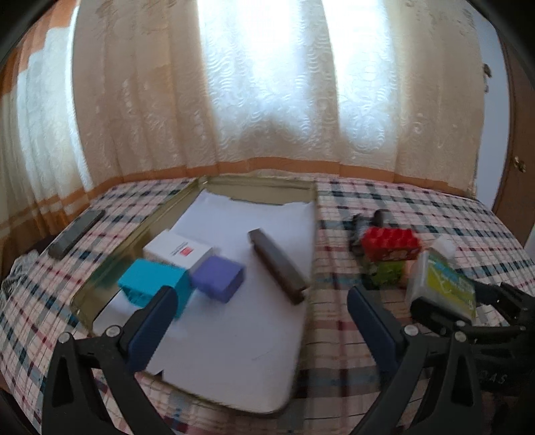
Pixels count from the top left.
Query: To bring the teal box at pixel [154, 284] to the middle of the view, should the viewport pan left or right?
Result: Left.
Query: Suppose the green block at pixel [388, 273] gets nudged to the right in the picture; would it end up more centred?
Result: No.
